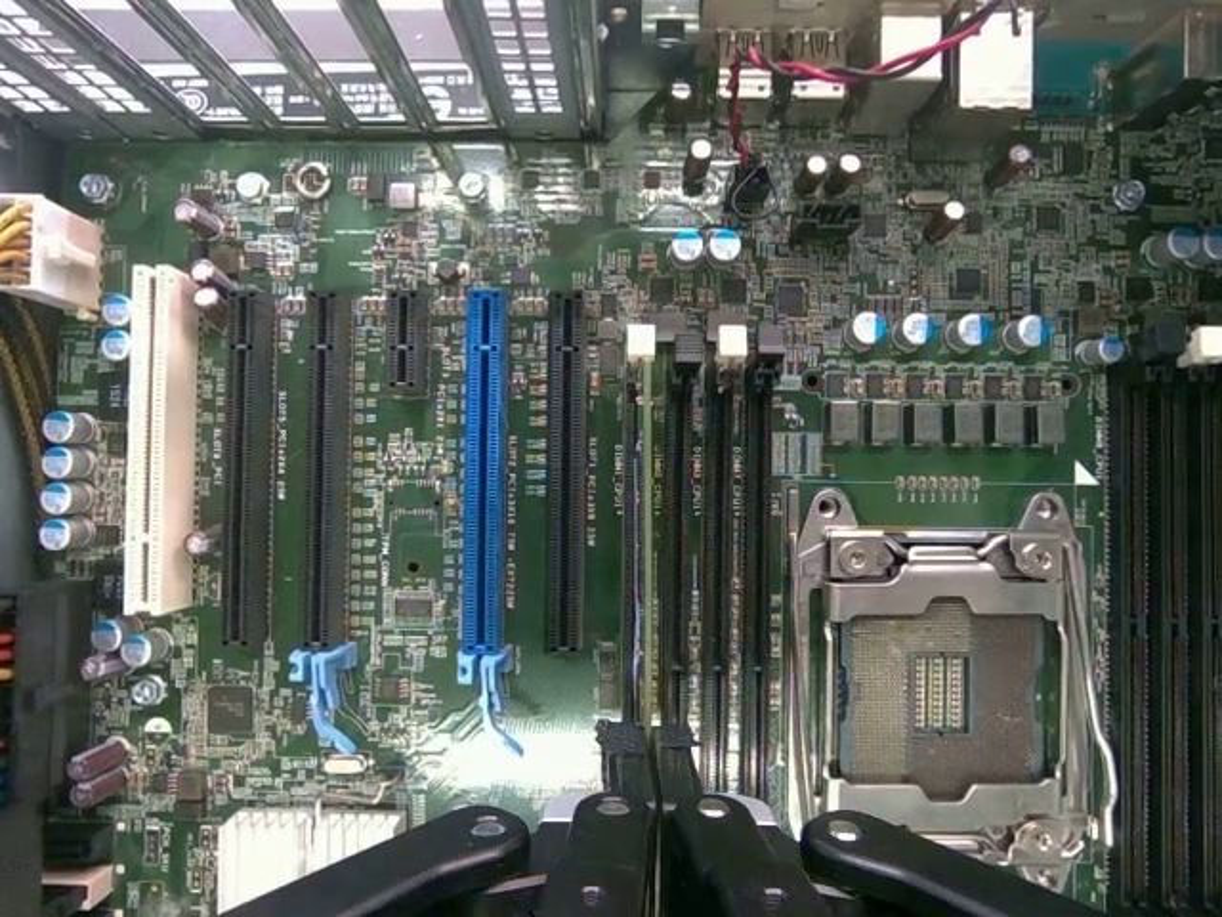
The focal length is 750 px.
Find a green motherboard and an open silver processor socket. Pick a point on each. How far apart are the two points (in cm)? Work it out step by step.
Green motherboard: pixel (419, 230), depth ≈ 20.1 cm
Open silver processor socket: pixel (946, 669), depth ≈ 19.3 cm
Offset in the image plane ≈ 18.0 cm
Depth offset = 20.1 − 19.3 = 0.8 cm
Distance = √(offset in the image plane² + depth offset²) = √(18.0² + 0.8²) = 18.0 cm
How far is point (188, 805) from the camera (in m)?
0.197
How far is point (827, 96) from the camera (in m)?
0.184
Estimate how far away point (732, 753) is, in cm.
19.4
